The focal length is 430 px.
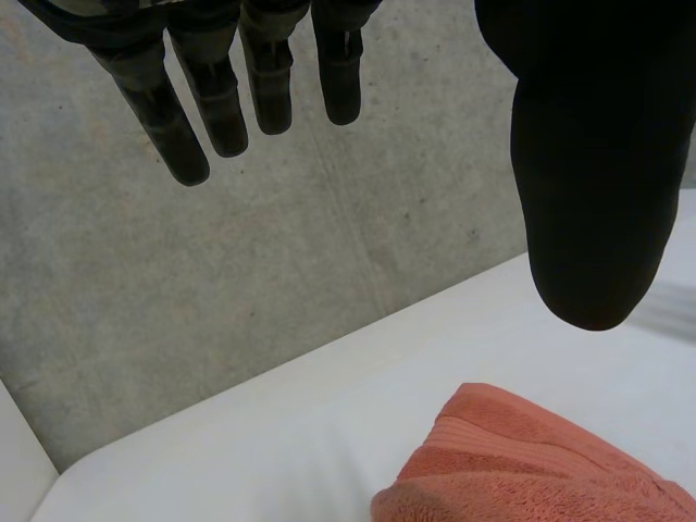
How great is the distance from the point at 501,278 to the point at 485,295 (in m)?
0.06

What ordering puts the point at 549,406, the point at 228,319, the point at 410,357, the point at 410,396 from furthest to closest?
the point at 228,319 → the point at 410,357 → the point at 410,396 → the point at 549,406

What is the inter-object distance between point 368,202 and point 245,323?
0.29 m

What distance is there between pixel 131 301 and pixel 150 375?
0.12 metres

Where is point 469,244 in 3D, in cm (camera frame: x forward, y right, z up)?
(78.9, 22.2, 3.8)

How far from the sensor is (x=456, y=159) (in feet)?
2.49

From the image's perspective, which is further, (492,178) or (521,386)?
(492,178)

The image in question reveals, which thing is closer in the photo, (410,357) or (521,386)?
(521,386)

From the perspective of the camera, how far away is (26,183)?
0.59 metres

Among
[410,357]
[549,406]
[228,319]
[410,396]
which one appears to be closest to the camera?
[549,406]

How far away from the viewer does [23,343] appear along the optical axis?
61.8 centimetres

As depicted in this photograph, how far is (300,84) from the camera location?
2.207 feet

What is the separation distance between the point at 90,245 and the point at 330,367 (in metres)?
0.40

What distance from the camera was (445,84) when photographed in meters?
0.73

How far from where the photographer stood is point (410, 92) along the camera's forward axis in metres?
0.72

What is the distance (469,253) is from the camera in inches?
31.17

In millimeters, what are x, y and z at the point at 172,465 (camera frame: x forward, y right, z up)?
(530, -221, -252)

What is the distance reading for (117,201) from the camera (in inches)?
24.66

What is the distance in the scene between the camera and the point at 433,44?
2.363ft

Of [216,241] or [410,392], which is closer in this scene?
[410,392]

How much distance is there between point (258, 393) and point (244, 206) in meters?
0.29

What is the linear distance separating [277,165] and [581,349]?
49.5 cm

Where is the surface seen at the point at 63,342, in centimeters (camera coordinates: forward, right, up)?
(63.1, -42.6, -11.6)
